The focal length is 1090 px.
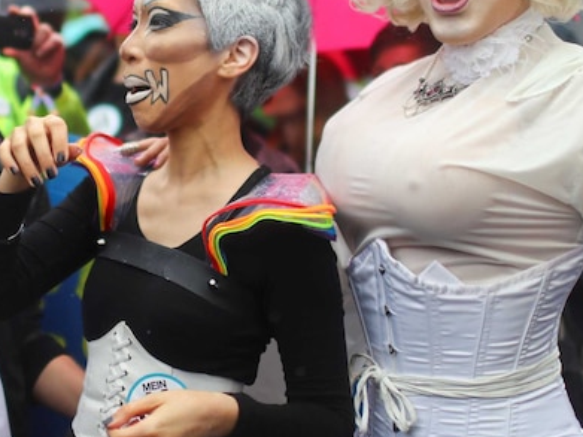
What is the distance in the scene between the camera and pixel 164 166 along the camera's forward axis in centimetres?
216

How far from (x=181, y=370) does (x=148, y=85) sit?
52 cm

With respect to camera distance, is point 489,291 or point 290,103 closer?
point 489,291

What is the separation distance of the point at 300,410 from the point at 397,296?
31 centimetres

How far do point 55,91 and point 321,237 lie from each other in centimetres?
228

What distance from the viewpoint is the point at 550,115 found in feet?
6.40

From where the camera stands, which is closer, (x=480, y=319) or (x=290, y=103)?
(x=480, y=319)

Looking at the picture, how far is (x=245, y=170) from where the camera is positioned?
2065 mm

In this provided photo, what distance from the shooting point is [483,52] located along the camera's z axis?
2076mm

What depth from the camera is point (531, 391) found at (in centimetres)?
205

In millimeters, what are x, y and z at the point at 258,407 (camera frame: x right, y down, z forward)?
(-56, 312, 1837)

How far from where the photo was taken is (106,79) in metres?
5.15

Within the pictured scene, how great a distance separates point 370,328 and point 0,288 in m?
0.72

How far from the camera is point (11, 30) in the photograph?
12.1 ft

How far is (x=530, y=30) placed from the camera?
209cm

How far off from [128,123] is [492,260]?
2.52 metres

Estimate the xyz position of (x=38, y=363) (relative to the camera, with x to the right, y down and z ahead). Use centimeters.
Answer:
(-57, 33, 246)

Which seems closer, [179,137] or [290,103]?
[179,137]

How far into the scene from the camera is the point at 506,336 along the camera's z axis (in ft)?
6.60

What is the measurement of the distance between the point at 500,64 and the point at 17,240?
96 cm

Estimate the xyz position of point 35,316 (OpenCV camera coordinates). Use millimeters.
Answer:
(-596, 230, 2521)
